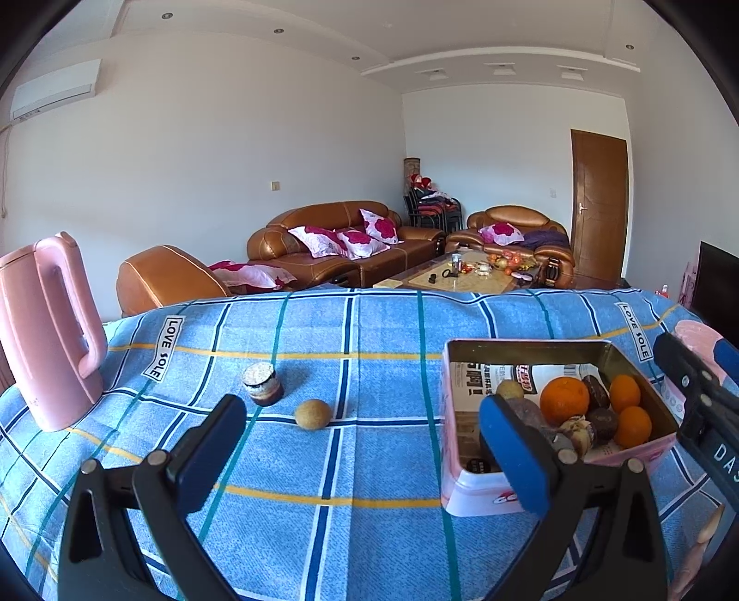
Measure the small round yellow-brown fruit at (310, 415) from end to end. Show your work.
True span: about 3.1 cm
Endpoints: (296, 421), (331, 407)
Apparent span = sqrt((331 - 296)^2 + (421 - 407)^2) = 38 px
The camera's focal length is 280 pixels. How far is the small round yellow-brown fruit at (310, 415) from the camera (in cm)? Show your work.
Depth = focal length * true span / apparent span = 280 * 3.1 / 38 = 22.8 cm
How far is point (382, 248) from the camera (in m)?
2.643
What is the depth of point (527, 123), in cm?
278.9
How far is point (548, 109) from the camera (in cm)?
250.0
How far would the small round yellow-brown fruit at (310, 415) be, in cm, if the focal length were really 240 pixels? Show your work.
Depth = focal length * true span / apparent span = 240 * 3.1 / 38 = 19.6 cm
